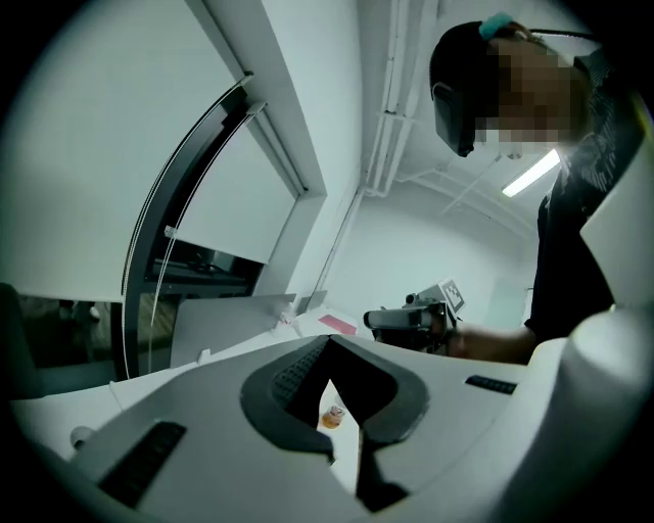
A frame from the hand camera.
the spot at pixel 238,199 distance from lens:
61.3 centimeters
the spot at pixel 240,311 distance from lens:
51.7 centimeters
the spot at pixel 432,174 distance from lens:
209.8 centimeters
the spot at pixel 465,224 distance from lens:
209.6 centimeters
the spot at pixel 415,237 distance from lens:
218.2 centimeters
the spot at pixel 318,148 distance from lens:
69.5 centimeters
